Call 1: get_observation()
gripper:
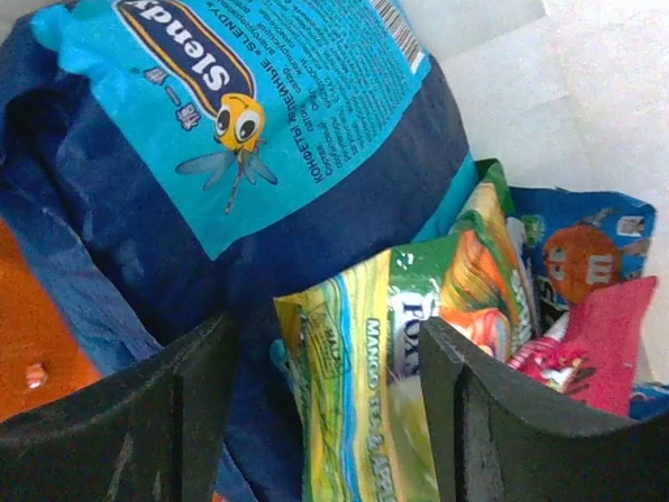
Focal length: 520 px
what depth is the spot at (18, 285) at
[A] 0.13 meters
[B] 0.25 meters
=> [A] 0.13 meters
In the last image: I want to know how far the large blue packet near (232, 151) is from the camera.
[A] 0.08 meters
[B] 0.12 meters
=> [B] 0.12 meters
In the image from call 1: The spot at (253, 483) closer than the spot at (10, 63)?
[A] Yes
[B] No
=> [B] No
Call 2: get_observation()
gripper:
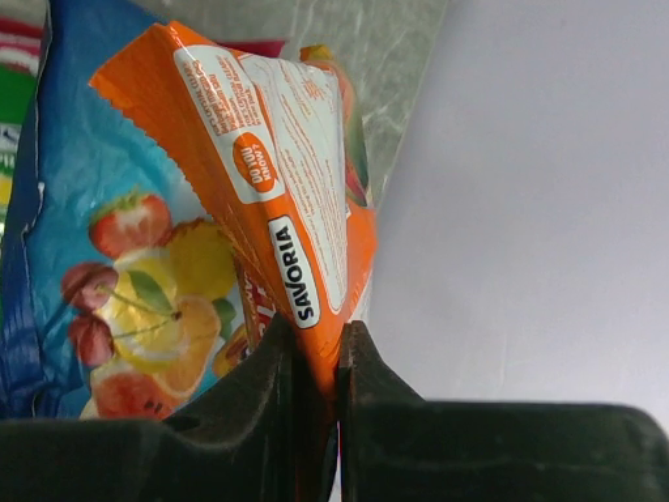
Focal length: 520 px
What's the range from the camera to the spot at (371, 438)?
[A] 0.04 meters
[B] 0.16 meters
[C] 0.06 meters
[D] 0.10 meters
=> [A] 0.04 meters
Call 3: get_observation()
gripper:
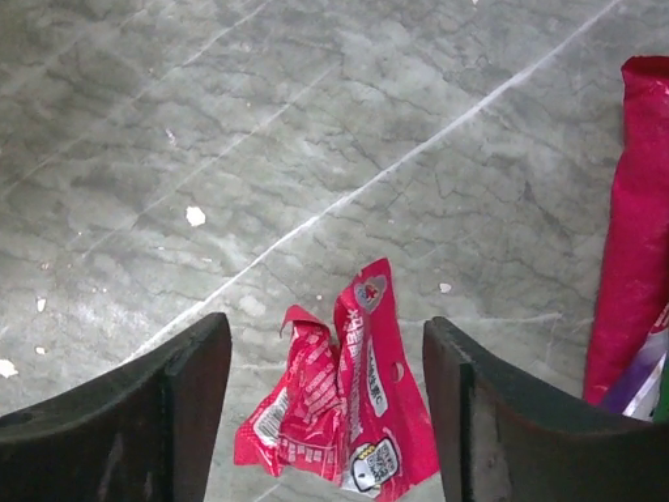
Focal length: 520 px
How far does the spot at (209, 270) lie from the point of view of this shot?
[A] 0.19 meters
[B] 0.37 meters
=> [A] 0.19 meters
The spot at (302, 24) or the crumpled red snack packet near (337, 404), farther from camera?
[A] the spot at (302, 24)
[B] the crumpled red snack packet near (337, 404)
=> [A] the spot at (302, 24)
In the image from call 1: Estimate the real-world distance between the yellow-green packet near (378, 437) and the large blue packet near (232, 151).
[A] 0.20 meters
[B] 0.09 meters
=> [B] 0.09 meters
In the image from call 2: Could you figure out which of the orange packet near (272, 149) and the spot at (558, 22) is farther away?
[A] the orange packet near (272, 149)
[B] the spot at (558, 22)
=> [B] the spot at (558, 22)
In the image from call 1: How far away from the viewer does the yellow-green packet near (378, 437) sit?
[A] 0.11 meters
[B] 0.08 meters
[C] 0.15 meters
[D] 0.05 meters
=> [C] 0.15 meters
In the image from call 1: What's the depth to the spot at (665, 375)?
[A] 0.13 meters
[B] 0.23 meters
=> [B] 0.23 meters
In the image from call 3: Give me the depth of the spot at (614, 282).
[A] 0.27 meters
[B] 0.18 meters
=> [B] 0.18 meters
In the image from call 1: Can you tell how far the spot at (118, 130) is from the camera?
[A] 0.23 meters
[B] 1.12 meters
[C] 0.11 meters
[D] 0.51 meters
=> [C] 0.11 meters
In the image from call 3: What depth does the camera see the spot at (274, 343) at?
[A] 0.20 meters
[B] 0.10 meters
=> [A] 0.20 meters
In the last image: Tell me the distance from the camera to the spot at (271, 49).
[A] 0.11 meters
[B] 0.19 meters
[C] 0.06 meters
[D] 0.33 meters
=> [B] 0.19 meters
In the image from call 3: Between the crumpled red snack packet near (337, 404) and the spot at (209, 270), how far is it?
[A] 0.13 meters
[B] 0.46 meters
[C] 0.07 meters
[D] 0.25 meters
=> [C] 0.07 meters
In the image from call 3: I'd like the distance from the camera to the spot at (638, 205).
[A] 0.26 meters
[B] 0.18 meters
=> [B] 0.18 meters
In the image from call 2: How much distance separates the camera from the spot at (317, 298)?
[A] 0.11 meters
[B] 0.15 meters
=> [A] 0.11 meters
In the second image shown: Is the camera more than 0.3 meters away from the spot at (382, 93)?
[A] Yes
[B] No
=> [A] Yes
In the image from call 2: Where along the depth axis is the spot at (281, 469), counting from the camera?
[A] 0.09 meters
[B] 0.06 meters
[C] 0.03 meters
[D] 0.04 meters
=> [A] 0.09 meters
